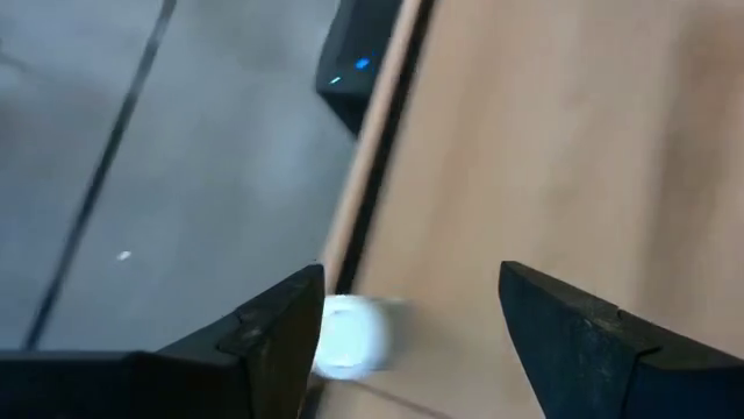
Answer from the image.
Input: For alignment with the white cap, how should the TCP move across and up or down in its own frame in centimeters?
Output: left: 2.6 cm, then down: 8.4 cm
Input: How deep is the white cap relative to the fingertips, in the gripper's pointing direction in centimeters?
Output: 8.3 cm
